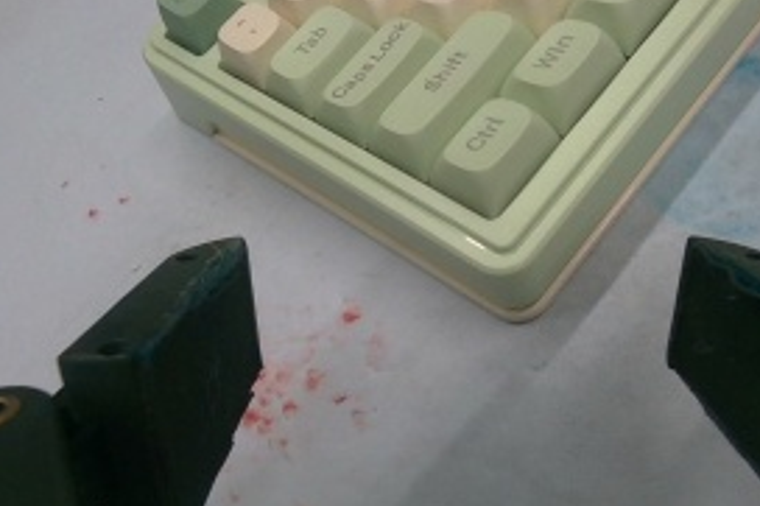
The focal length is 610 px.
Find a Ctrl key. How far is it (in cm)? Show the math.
Pixel: (495, 152)
Edge pixels: (458, 201), (528, 110)
Size in the image = sqrt((528 - 458)**2 + (201 - 110)**2) = 115 px
True size ~ 2.2 cm
Distance from the camera = focal length * true size / size in the image = 610 * 2.2 / 115 = 11.7 cm
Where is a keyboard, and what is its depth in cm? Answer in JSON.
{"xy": [468, 110], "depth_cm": 12.8}
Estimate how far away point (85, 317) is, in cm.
17.8
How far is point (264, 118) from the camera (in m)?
0.151
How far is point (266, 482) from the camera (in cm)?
13.6
